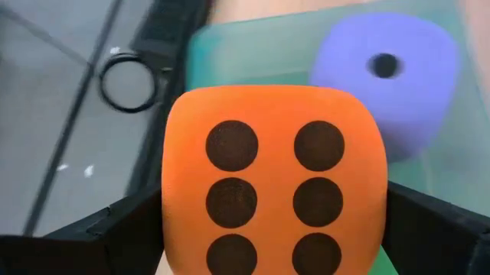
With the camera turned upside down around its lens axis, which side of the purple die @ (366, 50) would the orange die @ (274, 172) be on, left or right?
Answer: right
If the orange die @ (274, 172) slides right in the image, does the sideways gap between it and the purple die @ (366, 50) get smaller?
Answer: yes
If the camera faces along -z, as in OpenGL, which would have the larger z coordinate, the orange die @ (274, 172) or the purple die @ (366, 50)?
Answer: the orange die
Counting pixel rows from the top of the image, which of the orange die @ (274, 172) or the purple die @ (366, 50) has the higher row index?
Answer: the orange die
